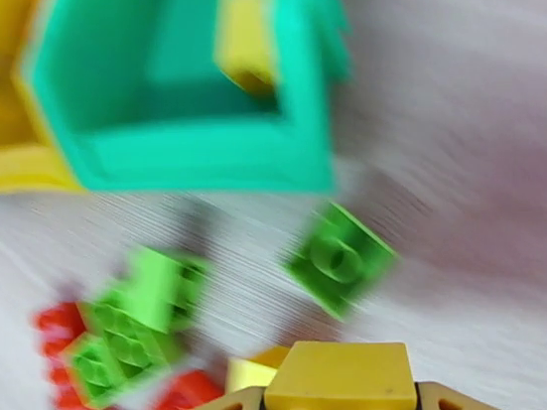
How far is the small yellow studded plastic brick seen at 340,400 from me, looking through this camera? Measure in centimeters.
7.6 centimeters

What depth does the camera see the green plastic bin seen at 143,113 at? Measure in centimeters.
19.6 centimeters

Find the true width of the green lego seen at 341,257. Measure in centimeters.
3.1 centimeters

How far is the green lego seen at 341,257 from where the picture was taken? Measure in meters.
0.152 meters

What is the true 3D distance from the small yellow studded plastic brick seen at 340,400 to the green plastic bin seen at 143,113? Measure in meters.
0.177 meters

